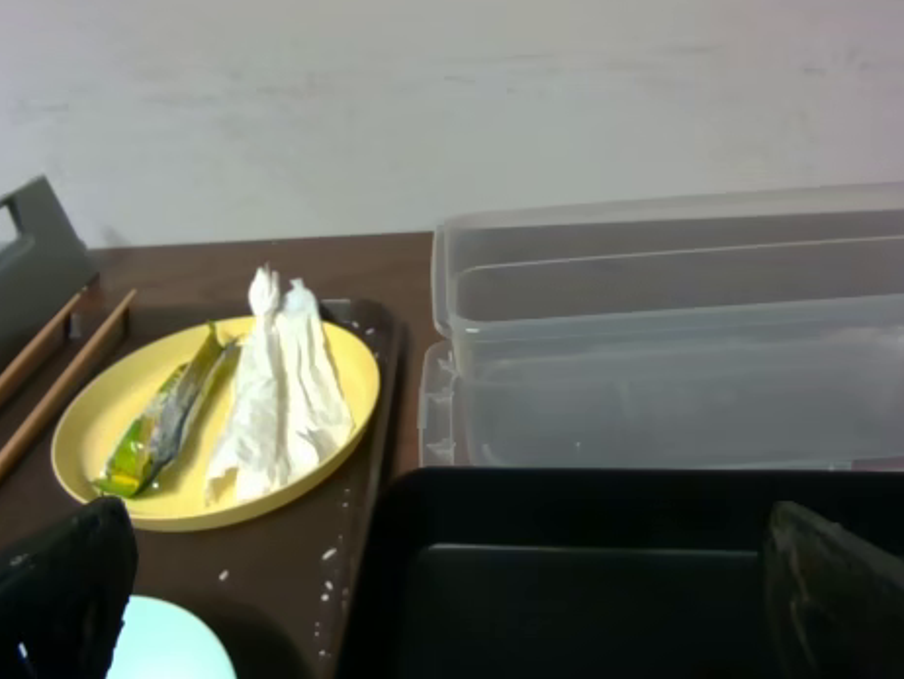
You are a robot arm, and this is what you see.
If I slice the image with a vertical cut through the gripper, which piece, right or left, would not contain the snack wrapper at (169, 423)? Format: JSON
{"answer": "right"}
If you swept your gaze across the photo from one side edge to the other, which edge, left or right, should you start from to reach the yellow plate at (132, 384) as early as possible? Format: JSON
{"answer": "left"}
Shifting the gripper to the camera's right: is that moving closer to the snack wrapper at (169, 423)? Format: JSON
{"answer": "no"}
